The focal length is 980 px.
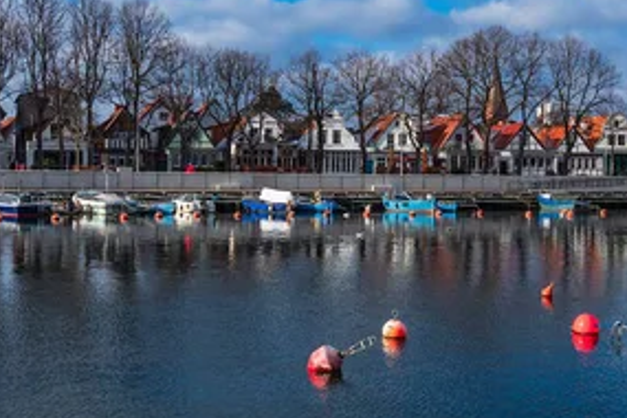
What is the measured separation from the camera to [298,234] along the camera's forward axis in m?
61.8

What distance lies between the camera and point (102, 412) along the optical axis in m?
19.5

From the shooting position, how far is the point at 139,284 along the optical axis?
37577mm

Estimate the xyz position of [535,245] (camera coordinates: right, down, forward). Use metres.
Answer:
(12.69, 2.08, 55.26)

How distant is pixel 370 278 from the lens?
39660 millimetres

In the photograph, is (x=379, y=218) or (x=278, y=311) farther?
(x=379, y=218)

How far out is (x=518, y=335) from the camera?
89.9 ft

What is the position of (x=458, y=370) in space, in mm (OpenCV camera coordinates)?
(3419, 3793, 22957)

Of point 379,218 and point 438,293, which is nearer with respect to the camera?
point 438,293

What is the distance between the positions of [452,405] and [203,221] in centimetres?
5432

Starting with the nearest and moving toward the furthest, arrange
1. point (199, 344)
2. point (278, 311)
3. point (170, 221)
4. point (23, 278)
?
point (199, 344) < point (278, 311) < point (23, 278) < point (170, 221)

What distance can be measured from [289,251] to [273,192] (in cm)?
2822

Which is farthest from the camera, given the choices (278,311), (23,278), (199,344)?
(23,278)

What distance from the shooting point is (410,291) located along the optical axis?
117ft

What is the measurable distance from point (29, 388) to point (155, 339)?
18.3 feet

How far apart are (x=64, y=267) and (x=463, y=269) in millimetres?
17339

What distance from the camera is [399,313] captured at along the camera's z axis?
30.9 metres

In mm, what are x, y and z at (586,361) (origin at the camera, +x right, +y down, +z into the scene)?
(6723, 3767, 23892)

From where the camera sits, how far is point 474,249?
52.5 m

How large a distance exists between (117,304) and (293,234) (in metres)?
29.6

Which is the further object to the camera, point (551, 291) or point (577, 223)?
point (577, 223)

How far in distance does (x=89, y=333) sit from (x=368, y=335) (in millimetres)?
7750

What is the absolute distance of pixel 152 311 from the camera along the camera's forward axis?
31428 mm
